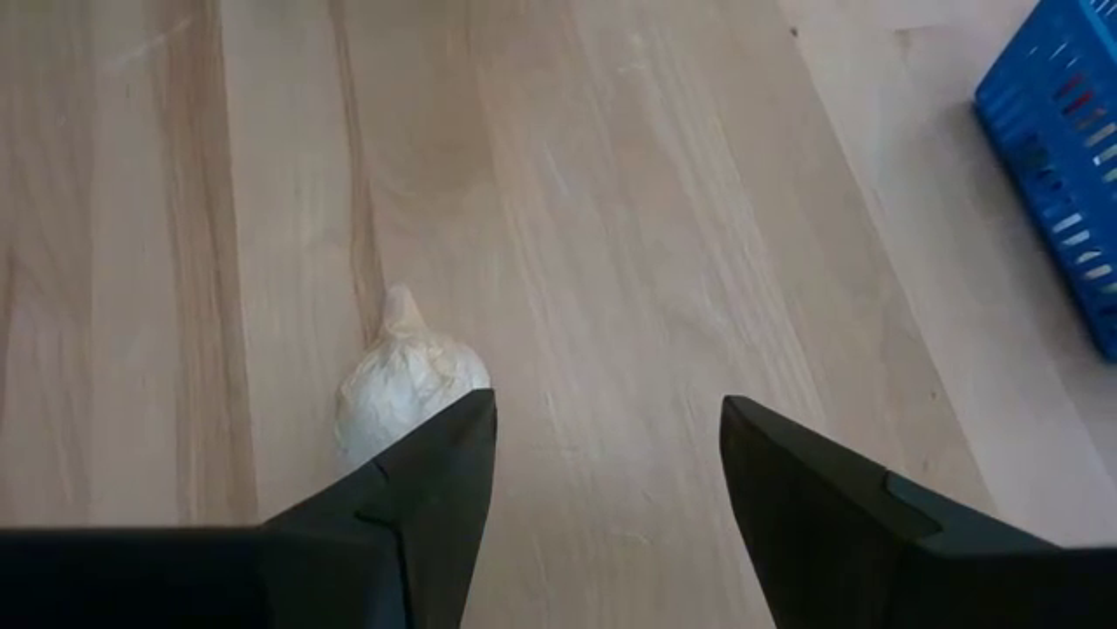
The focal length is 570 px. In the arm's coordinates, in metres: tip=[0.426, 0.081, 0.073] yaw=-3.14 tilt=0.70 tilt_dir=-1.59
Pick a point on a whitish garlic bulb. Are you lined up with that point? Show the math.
Whitish garlic bulb: at (421, 369)
Going straight down, the gripper lands at: (587, 455)
Gap right in the picture ≈ -0.046 m
Gap up in the picture ≈ 0.017 m
Picture right, in the arm's axes = (cos(yaw), sin(yaw)) = (cos(-3.14), sin(-3.14)) = (-1.000, -0.002)
Picture up, in the arm's axes = (-sin(yaw), cos(yaw)) = (0.002, -1.000)
Move = gap right * picture right + gap up * picture up = -0.046 * (-1.000, -0.002) + 0.017 * (0.002, -1.000) = (0.046, -0.017) m
Goal = tip + move = (0.426, 0.081) + (0.046, -0.017) = (0.472, 0.064) m
Distance to move = sqrt(0.046^2 + (-0.017)^2) = 0.049 m
Lined up (within 0.02 m)? 0.049 >= 0.02, so no
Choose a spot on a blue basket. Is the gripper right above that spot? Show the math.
Blue basket: at (1049, 86)
Going straight down, the gripper lands at: (587, 455)
Gap right in the picture ≈ 0.167 m
Gap up in the picture ≈ 0.129 m
Picture right, in the arm's axes = (cos(yaw), sin(yaw)) = (cos(-3.14), sin(-3.14)) = (-1.000, -0.002)
Picture up, in the arm's axes = (-sin(yaw), cos(yaw)) = (0.002, -1.000)
Move = gap right * picture right + gap up * picture up = 0.167 * (-1.000, -0.002) + 0.129 * (0.002, -1.000) = (-0.167, -0.129) m
Goal = tip + move = (0.426, 0.081) + (-0.167, -0.129) = (0.259, -0.048) m
Distance to move = sqrt((-0.167)^2 + (-0.129)^2) = 0.211 m
Lined up (within 0.02 m)? 0.211 >= 0.02, so no
